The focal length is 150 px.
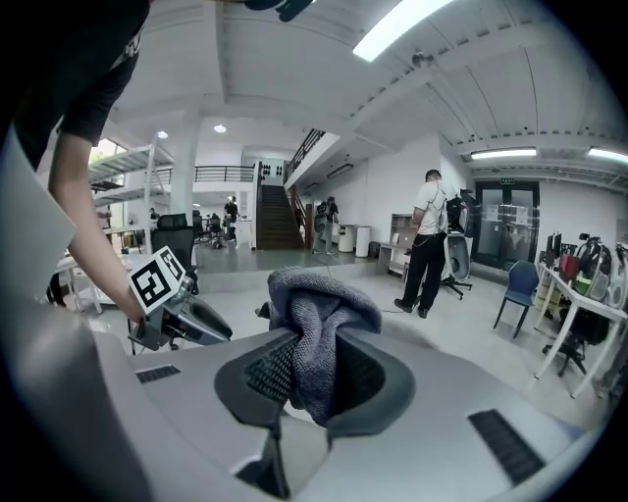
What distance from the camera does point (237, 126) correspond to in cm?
511.2

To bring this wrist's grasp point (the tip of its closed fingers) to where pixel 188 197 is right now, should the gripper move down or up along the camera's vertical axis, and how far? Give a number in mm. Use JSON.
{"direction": "up", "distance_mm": 835}

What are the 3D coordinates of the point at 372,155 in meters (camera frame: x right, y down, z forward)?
(1.439, -2.603, 3.360)

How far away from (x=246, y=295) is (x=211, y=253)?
7.109 ft

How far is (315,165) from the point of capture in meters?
3.802

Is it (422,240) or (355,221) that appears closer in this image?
(422,240)

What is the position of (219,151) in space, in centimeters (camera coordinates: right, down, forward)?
(-516.6, -544.8, 610.5)

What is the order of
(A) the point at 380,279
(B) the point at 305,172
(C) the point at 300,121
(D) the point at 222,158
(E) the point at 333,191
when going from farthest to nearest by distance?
(D) the point at 222,158 → (E) the point at 333,191 → (B) the point at 305,172 → (A) the point at 380,279 → (C) the point at 300,121

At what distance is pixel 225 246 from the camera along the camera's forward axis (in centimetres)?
422.5

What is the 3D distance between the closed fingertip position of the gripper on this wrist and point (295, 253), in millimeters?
3594

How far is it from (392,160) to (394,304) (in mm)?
3059

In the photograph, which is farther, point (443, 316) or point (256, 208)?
point (256, 208)

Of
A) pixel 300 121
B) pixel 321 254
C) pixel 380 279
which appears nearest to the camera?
pixel 300 121

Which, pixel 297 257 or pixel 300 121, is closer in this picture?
pixel 300 121

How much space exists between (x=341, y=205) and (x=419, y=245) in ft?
11.750

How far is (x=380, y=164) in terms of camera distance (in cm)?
318.3

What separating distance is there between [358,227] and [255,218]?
8.719 feet

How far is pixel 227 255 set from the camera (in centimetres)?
317.4

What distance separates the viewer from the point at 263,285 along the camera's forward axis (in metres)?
2.312

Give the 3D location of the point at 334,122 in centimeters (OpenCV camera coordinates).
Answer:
(28.7, -228.1, 205.8)

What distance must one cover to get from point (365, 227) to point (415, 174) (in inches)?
61.76

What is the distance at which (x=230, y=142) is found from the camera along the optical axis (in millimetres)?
6168

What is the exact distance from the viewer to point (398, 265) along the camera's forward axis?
9.442ft

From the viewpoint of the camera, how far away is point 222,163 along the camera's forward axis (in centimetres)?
635.3

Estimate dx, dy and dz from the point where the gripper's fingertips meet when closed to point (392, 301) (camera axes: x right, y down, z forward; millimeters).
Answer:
(1111, 633, 1889)

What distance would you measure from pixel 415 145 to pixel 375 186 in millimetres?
1351

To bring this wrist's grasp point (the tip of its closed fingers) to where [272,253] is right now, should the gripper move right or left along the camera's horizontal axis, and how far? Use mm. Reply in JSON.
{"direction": "left", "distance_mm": 1092}
